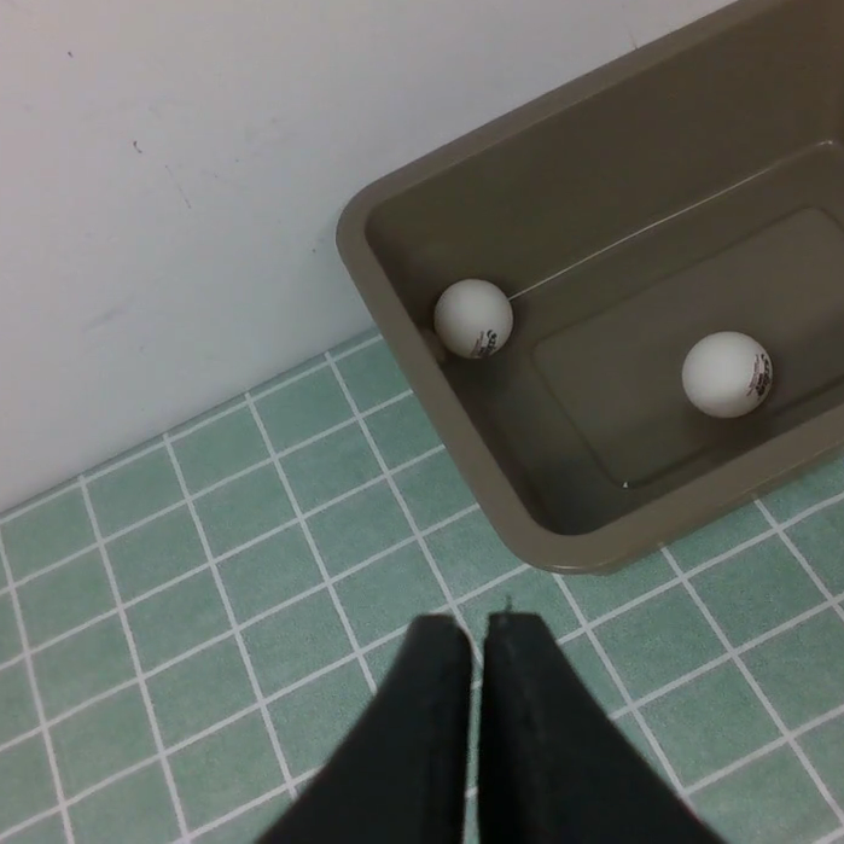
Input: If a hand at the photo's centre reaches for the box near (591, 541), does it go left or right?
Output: Right
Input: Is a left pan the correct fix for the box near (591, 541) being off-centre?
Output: No
